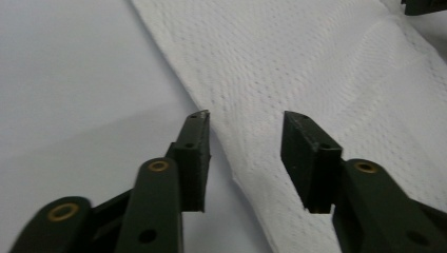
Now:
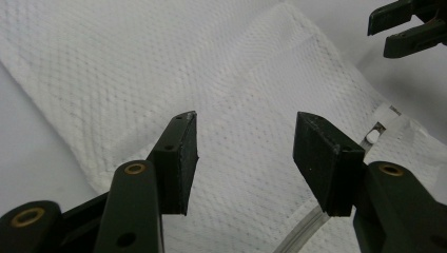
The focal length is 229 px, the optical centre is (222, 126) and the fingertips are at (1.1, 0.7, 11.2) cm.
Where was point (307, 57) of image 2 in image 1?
[422, 77]
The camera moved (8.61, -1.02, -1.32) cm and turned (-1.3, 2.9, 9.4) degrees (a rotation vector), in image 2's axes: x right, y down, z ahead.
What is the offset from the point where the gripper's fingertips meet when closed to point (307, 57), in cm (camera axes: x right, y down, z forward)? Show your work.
In image 1: (422, 77)
Lens distortion: small
Corrected for the turn = (422, 77) rotated by (1.3, -2.9, -9.4) degrees = (393, 44)
Shift in x = 393 - 307 = 86 px
Pixels from centre = 393 - 222 = 171 px
Depth = (focal length * move right - pixels from centre * move ahead) / shift = (229 * 8.61 - 171 * (-1.32)) / 86 = (1971.69 - (-225.72)) / 86 = 2197.41 / 86 = 25.6 cm
Right of the camera = (x - centre x) * depth / focal length = (307 - 222) * 25.6 / 229 = 9.5 cm
Down from the camera = (y - centre y) * depth / focal length = (57 - 126) * 25.6 / 229 = -7.7 cm
From the fingertips = (right, down, depth) - fingertips = (9.5, -7.7, 25.6) - (1.1, 0.7, 11.2) = (8.4, -8.4, 14.4) cm
If I closed now, would that point be between the fingertips? no
